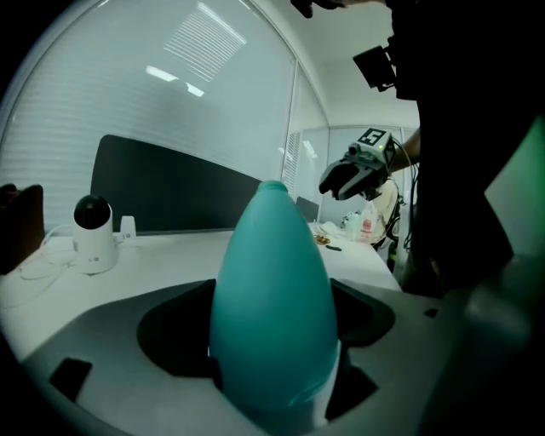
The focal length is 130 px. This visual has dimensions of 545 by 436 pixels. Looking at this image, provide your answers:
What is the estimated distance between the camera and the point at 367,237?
2.124 ft

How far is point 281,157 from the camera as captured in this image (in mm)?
806

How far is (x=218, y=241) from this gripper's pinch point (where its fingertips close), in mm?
320

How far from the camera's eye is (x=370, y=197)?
27.3 centimetres

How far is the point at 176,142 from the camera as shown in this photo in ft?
1.060

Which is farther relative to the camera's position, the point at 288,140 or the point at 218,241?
the point at 288,140

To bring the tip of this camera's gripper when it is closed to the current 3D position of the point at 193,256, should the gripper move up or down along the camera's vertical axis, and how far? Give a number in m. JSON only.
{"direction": "down", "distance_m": 0.031}

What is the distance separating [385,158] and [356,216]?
25.72 inches

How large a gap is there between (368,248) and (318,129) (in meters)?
1.376

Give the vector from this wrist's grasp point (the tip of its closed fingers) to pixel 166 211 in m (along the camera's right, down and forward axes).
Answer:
(-0.317, -0.071, 0.203)

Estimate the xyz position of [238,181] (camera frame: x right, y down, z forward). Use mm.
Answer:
(-140, -151, 517)

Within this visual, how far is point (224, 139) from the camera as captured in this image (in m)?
0.465

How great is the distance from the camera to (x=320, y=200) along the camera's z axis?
5.388 feet

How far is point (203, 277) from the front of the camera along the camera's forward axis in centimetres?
18.9

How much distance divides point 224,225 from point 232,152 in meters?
0.320

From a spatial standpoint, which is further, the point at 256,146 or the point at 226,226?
the point at 256,146

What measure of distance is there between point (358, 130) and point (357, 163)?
194.9 centimetres

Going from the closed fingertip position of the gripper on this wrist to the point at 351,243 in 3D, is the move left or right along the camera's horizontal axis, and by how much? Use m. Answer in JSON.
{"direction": "right", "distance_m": 0.428}

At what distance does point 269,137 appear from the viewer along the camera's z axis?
681mm

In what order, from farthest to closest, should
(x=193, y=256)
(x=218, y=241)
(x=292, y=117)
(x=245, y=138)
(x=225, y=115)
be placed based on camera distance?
(x=292, y=117) > (x=245, y=138) > (x=225, y=115) > (x=218, y=241) > (x=193, y=256)

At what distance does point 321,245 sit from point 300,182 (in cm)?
70.2

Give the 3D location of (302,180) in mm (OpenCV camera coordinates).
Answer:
(272, -338, 1108)

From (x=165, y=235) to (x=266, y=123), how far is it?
731 mm

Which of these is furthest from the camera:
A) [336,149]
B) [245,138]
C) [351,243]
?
[336,149]

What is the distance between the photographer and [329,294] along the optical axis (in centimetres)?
6.1

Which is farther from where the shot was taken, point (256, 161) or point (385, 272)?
point (256, 161)

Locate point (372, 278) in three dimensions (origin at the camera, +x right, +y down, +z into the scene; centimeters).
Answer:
(24.1, 14.5, 24.6)
